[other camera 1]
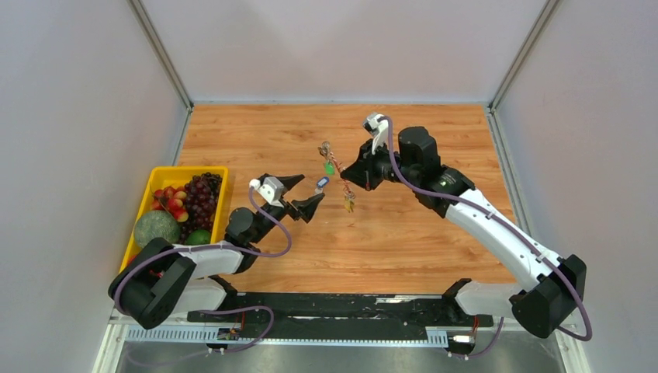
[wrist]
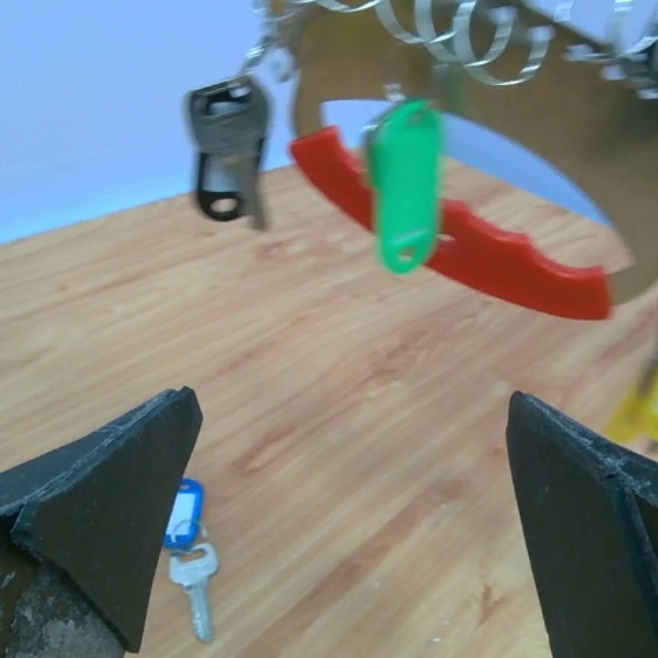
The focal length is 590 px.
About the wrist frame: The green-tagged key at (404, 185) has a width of 1.9 centimeters.
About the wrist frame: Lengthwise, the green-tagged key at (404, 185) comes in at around 4.4 centimeters.
